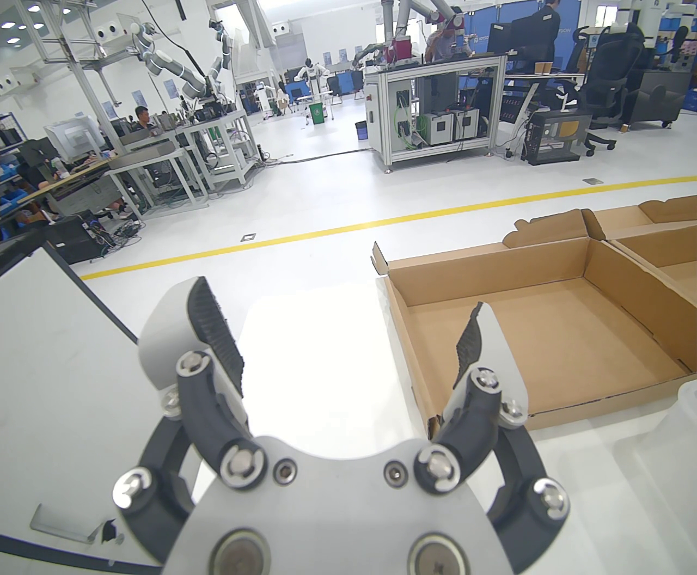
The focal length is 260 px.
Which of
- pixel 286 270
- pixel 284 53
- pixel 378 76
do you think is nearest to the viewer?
pixel 286 270

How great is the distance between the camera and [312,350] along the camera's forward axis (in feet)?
1.252

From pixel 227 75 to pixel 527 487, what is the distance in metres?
5.111

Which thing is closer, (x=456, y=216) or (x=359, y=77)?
(x=456, y=216)

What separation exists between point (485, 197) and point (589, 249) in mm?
2045

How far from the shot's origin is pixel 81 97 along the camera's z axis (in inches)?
123.84

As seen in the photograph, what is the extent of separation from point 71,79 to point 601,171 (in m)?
6.201

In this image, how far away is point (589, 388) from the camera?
269mm

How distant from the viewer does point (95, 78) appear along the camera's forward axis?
3182mm

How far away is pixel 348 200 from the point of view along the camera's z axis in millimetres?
2491

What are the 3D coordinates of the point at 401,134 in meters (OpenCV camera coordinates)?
(0.668, -1.701, 2.772)

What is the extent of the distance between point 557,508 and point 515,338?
0.331m

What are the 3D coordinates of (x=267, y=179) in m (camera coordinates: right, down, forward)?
(-0.966, -1.487, 3.447)

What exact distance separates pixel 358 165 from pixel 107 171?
3.089 m

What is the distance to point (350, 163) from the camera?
132.12 inches

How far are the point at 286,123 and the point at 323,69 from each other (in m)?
1.296

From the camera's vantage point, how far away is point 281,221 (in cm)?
241.9

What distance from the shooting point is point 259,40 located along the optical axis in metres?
3.908

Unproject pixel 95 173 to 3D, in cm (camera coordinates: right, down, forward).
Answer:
(-299.4, -143.9, 297.7)

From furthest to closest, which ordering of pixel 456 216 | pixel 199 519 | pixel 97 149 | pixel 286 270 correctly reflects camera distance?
pixel 97 149
pixel 456 216
pixel 286 270
pixel 199 519

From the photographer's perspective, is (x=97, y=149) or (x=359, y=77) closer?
(x=97, y=149)

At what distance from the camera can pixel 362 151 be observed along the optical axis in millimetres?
3652

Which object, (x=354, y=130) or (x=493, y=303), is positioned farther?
(x=354, y=130)
